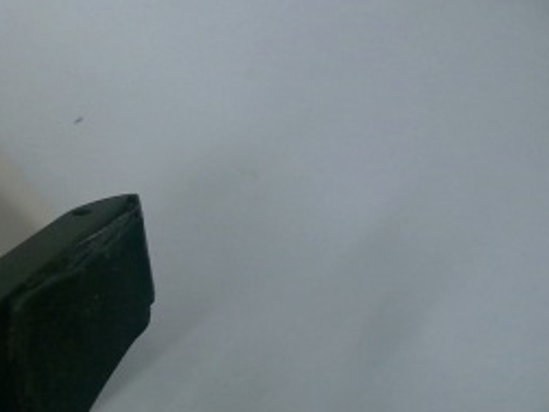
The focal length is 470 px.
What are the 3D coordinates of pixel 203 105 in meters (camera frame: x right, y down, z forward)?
(-0.035, -0.052, 0.256)

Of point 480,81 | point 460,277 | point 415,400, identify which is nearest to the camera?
point 415,400

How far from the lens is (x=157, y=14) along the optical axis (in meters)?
0.297

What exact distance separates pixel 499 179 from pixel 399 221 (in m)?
0.057

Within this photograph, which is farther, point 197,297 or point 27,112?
point 27,112

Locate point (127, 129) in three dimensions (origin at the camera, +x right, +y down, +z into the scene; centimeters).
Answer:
(-7.1, -3.7, 24.9)

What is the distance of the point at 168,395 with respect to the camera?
0.586 ft

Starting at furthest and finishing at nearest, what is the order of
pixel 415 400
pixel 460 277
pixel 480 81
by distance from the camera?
pixel 480 81 → pixel 460 277 → pixel 415 400

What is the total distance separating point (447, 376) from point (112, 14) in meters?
0.271

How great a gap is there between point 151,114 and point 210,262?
0.091m

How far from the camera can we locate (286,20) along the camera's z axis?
0.290 m

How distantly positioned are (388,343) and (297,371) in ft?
0.123

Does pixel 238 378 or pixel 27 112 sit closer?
pixel 238 378

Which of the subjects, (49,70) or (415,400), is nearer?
(415,400)

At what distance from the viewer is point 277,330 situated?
0.188 m

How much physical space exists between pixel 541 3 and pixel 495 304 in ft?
0.718

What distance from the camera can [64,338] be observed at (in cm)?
7.1

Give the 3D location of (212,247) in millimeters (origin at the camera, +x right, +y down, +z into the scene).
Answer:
(-26, 18, 210)

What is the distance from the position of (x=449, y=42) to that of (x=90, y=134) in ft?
0.672

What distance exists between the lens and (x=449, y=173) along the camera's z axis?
0.731ft

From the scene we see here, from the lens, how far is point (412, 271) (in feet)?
0.645

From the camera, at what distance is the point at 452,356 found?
17.6 cm

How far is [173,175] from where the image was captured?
0.762 feet
